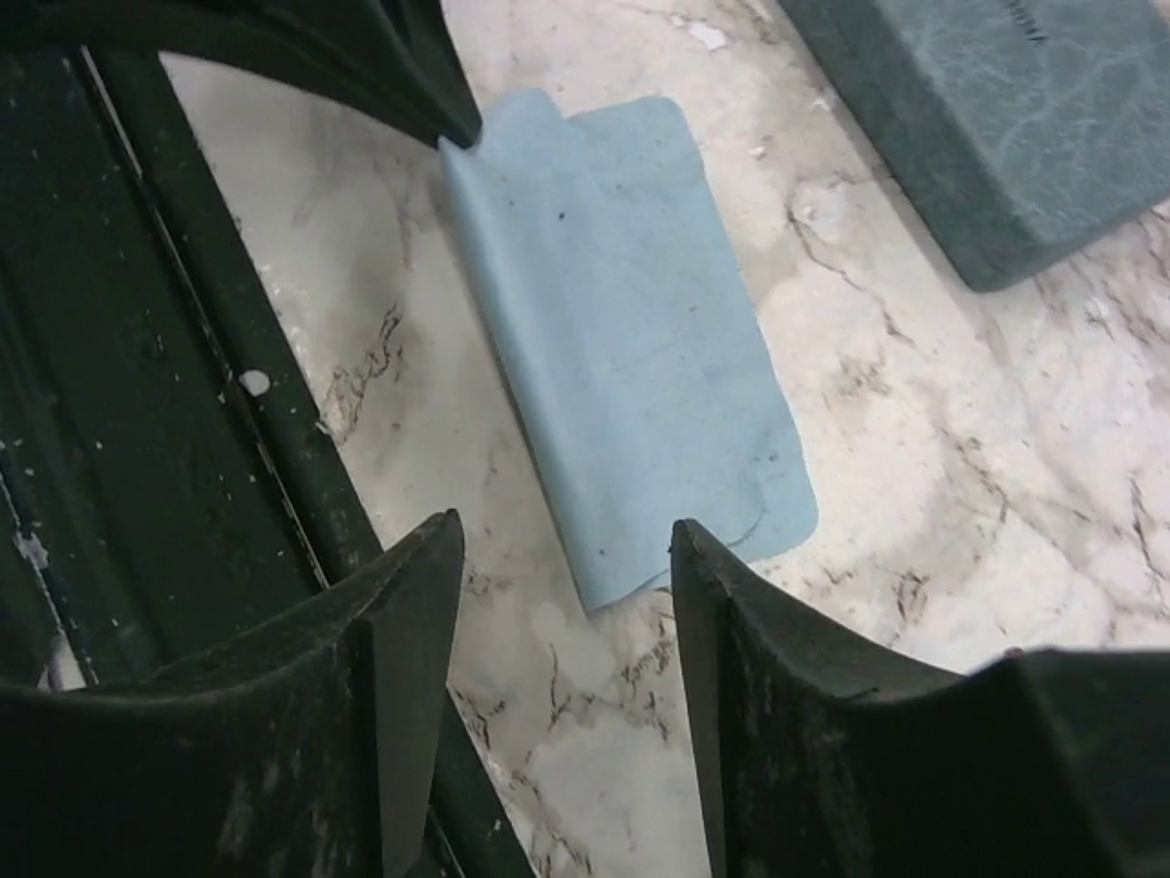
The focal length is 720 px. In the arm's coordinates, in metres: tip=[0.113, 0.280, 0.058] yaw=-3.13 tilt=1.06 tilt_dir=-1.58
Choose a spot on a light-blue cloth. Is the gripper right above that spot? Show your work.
Light-blue cloth: at (607, 282)
Where the gripper would land: (564, 547)
Gap right in the picture ≈ 0.012 m
Gap up in the picture ≈ 0.072 m
Picture right, in the arm's axes = (cos(yaw), sin(yaw)) = (cos(-3.13), sin(-3.13)) = (-1.000, -0.012)
Picture up, in the arm's axes = (-sin(yaw), cos(yaw)) = (0.012, -1.000)
Move = gap right × picture right + gap up × picture up = 0.012 × (-1.000, -0.012) + 0.072 × (0.012, -1.000) = (-0.011, -0.072) m
Target = tip + move = (0.113, 0.280) + (-0.011, -0.072) = (0.102, 0.208) m
Length of the move = √((-0.011)² + (-0.072)²) = 0.073 m
Lined up (within 0.02 m)? 0.073 ≥ 0.02, so no
